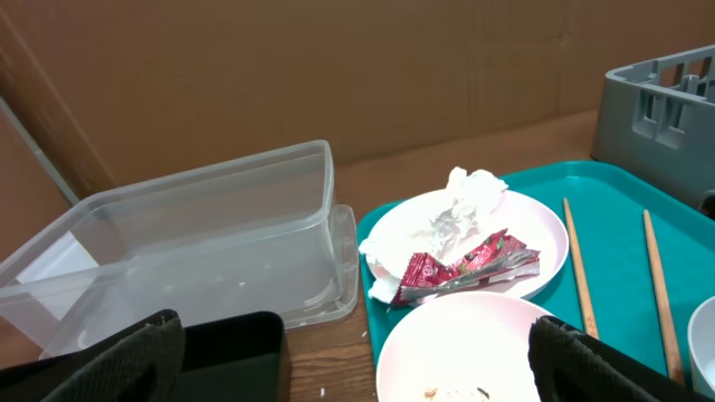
Q: Given that the teal tray at pixel (609, 195) won't move, must the pink bowl at pixel (455, 347) go left or right to reach it?
A: right
Q: Gripper should approach the pink bowl at pixel (455, 347). Up or down in the image?
A: down
Q: Look at the teal tray at pixel (609, 195). Is the pink bowl at pixel (455, 347) closer to the camera than that, or farther?
A: closer
Q: The teal tray at pixel (609, 195) is the goal: which vertical direction on screen gets the pink bowl at pixel (455, 347) there?
A: up
